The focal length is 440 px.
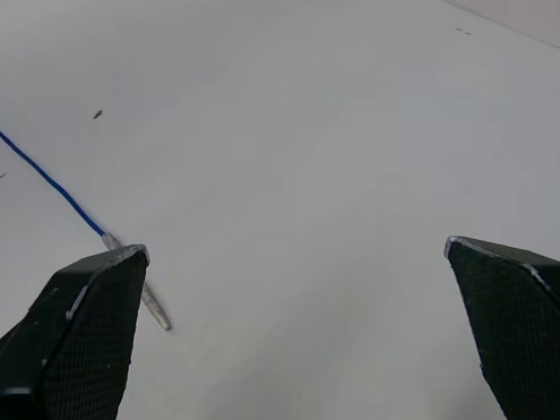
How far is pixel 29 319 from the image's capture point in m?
0.061

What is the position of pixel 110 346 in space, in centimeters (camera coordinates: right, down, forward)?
(-3.0, 2.4, 7.5)

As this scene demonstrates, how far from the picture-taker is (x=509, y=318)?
78 mm

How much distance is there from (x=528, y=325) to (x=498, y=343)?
0.011 meters

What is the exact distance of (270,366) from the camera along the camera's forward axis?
146mm

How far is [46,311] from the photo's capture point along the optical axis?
0.205 ft

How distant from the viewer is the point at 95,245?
188 mm

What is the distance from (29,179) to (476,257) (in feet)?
0.691

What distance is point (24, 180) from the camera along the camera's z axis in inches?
8.51

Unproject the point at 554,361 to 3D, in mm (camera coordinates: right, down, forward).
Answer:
(41, 23, 68)

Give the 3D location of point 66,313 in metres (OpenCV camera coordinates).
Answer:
(-0.031, 0.015, 0.063)

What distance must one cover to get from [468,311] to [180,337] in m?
0.101

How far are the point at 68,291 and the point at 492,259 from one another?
0.075m

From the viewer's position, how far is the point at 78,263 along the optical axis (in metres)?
0.079

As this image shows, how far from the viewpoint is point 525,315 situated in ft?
0.243

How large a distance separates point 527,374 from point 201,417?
0.096 metres

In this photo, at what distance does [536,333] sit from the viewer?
7.2cm
